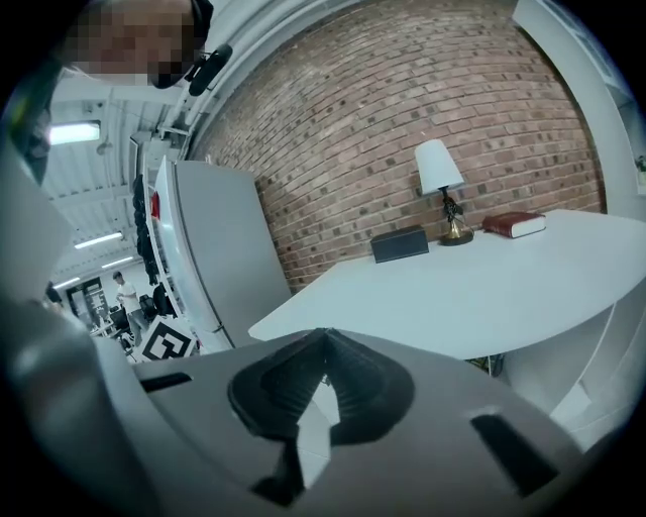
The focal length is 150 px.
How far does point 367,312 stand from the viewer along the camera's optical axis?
290 millimetres

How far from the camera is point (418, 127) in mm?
496

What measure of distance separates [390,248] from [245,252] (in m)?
0.709

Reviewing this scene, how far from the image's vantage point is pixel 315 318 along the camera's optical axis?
334 mm

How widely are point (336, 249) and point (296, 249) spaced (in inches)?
11.12

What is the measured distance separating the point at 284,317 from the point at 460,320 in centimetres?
38.3

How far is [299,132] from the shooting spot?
0.747 meters

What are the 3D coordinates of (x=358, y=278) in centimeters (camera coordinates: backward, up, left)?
(-50.2, -7.8, -11.2)

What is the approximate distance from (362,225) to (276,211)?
58.0 cm

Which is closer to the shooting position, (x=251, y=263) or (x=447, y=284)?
(x=447, y=284)

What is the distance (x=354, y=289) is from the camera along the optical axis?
42.3 cm

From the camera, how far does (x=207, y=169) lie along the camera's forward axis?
627 millimetres

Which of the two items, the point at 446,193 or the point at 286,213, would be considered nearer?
the point at 446,193

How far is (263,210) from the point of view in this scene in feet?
3.342

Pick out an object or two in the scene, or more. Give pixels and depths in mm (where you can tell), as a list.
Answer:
- red book (516, 225)
- white-shaded lamp (437, 171): 406 mm
- black box (401, 244): 518 mm
- brick wall (404, 102)

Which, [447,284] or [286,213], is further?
[286,213]

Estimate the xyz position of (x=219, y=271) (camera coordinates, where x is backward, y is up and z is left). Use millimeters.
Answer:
(-626, -75, 491)

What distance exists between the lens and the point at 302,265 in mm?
982
